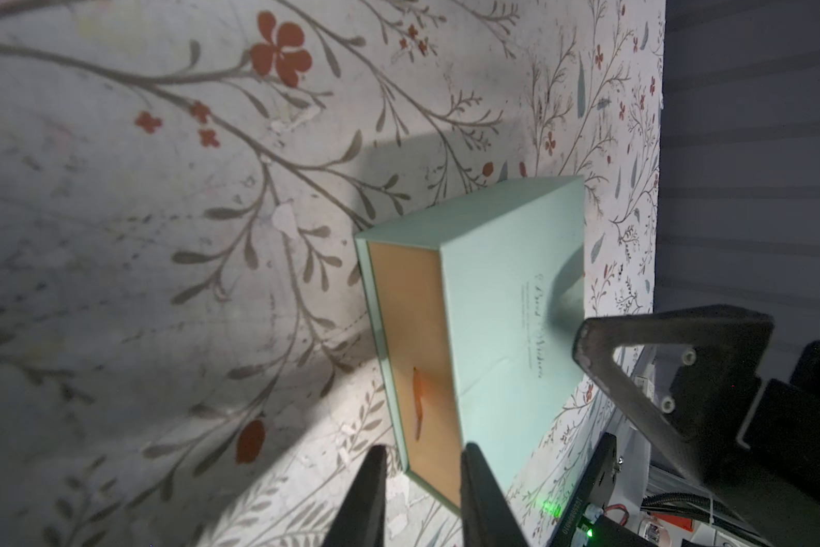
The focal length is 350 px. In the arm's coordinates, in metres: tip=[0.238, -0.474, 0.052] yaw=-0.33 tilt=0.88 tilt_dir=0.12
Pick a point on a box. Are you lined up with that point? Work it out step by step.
Box: pixel (471, 268)
Where the gripper would land, going straight down: (354, 420)
Offset right in the image: about 0.012 m
Offset up in the image: about 0.049 m
Image right, in the arm's axes = (cos(yaw), sin(yaw)) = (cos(-0.33), sin(-0.33)) = (0.946, -0.324)
Image up, in the arm's axes = (-sin(yaw), cos(yaw)) = (0.324, 0.946)
Move = offset right * image right + offset up * image up = 0.012 * (0.946, -0.324) + 0.049 * (0.324, 0.946) = (0.027, 0.042) m
New position = tip + move = (0.238, -0.474) + (0.027, 0.042) = (0.265, -0.432) m
Distance to move = sqrt(0.027^2 + 0.042^2) = 0.050 m
Lined up (within 0.02 m)? 0.050 >= 0.02, so no
